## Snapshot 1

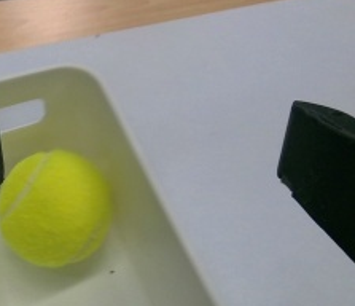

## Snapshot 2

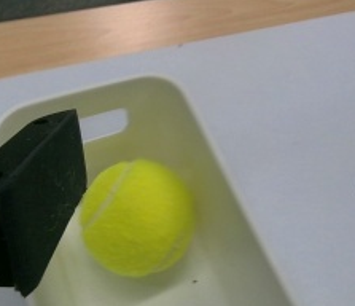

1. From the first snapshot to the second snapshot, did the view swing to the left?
yes
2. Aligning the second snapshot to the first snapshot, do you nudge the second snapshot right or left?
left
